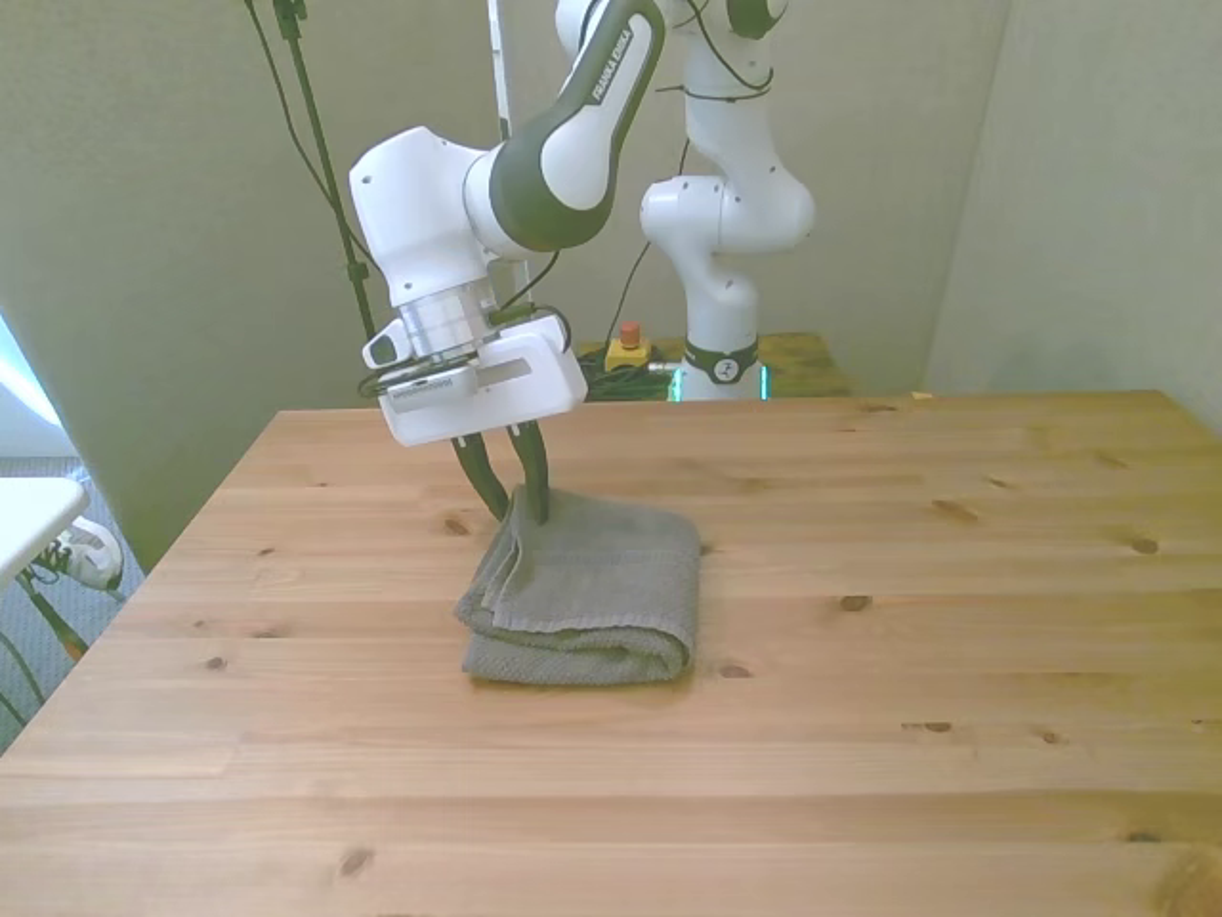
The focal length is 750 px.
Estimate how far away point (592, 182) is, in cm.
58.4
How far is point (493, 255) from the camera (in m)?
0.662
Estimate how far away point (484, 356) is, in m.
0.643
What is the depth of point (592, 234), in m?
0.609
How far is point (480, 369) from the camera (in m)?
0.653
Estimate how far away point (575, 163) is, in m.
0.574
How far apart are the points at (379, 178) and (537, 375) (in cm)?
19.6
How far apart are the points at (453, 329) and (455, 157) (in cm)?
14.8
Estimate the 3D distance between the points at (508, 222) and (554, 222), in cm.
3.9
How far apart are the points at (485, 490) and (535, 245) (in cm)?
23.3
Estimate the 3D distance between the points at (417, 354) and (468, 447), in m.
0.102
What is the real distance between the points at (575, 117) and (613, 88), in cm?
5.4
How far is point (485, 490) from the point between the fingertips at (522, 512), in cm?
4.1
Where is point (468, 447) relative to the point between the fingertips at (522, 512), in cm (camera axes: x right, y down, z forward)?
-4.7, -6.1, -2.0
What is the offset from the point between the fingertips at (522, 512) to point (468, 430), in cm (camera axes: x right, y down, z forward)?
-4.7, -7.7, -1.8
